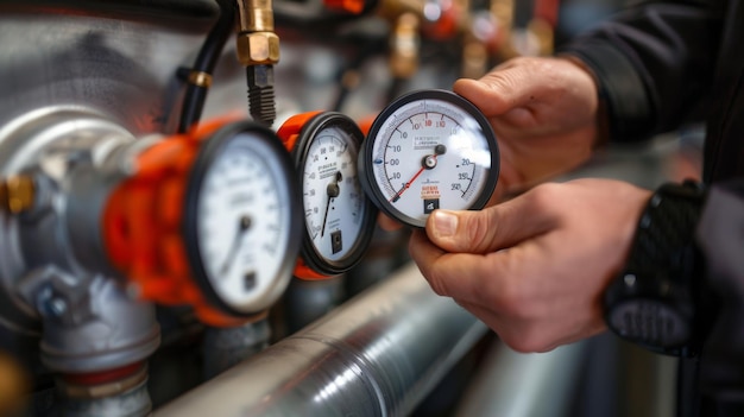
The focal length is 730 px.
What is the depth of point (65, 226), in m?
0.337
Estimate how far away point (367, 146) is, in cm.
43.7
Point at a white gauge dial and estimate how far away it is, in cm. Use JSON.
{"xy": [247, 222], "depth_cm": 33.2}
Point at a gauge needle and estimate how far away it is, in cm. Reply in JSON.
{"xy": [332, 195], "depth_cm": 43.8}
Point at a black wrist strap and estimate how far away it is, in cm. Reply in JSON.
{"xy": [661, 276], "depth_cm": 37.0}
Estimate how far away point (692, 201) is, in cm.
38.3
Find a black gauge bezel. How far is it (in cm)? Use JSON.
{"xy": [191, 214], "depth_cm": 29.5}
